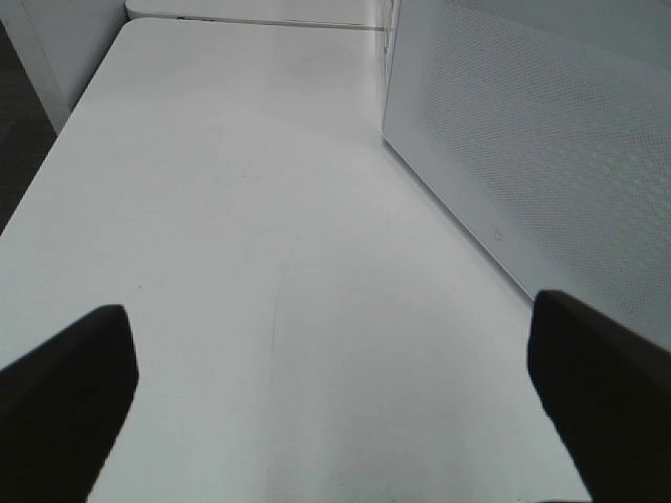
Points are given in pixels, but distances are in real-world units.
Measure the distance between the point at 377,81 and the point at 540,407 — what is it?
409 mm

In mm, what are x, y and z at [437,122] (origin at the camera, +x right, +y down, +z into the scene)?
(89, -92, 446)

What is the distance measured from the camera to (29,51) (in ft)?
1.723

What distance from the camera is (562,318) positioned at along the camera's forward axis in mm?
108

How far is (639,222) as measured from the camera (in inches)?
11.91

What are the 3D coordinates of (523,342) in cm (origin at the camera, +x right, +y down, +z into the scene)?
(14.7, 8.8, 40.4)

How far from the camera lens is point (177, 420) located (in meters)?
0.356

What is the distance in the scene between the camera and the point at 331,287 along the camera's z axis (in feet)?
1.413

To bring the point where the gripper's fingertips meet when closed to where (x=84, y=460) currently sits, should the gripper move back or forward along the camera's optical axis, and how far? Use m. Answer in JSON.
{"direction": "back", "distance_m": 0.022}

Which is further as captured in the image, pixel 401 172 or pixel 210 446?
pixel 401 172

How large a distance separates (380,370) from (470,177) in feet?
0.575

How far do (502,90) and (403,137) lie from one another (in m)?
0.154

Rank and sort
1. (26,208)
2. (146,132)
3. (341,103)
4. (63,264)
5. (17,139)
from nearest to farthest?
(63,264), (26,208), (146,132), (341,103), (17,139)

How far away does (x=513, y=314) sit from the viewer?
418 millimetres

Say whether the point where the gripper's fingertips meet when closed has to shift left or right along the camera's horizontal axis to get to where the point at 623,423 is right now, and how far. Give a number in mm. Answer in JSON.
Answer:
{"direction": "right", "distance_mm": 50}

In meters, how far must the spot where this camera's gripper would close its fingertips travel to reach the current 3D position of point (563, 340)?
0.050

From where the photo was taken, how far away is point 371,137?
0.558 m

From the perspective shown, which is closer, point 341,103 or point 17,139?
point 341,103

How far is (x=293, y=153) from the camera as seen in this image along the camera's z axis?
1.767 ft

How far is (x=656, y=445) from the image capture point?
81 millimetres

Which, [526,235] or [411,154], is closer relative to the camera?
[526,235]

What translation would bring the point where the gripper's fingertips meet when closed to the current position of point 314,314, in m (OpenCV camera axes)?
(-0.016, 0.037, 0.292)

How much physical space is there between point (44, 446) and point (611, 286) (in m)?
0.339

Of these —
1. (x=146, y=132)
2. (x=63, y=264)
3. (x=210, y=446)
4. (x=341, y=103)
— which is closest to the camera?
(x=210, y=446)

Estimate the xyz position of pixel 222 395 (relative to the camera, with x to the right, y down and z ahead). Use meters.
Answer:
(-0.079, 0.118, 0.368)

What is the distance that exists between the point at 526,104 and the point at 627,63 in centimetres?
7.8

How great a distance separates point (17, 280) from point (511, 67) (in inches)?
16.27
